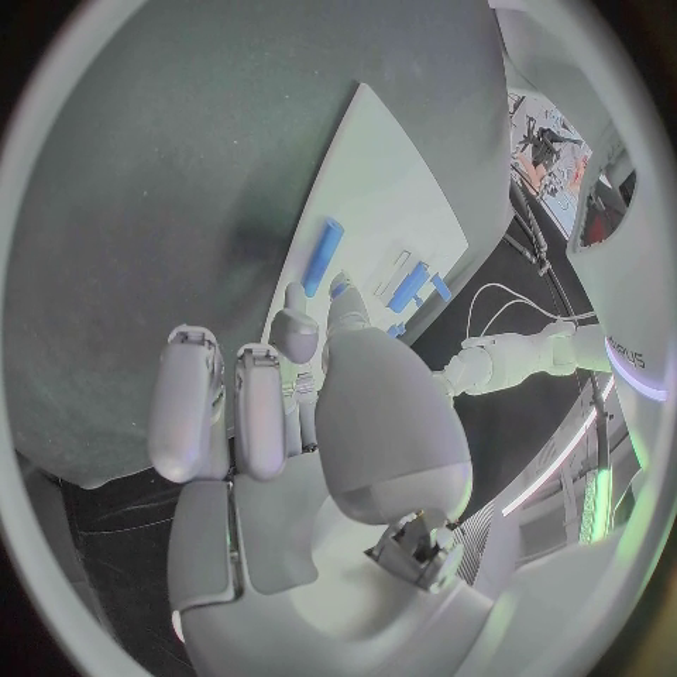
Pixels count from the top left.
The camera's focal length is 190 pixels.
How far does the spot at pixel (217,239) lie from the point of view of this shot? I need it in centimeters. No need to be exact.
9

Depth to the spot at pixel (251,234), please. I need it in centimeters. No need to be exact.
10

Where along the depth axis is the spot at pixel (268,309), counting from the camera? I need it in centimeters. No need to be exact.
16

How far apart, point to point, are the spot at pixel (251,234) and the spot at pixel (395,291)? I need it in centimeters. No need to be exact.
18

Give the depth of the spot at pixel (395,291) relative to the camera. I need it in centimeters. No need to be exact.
23

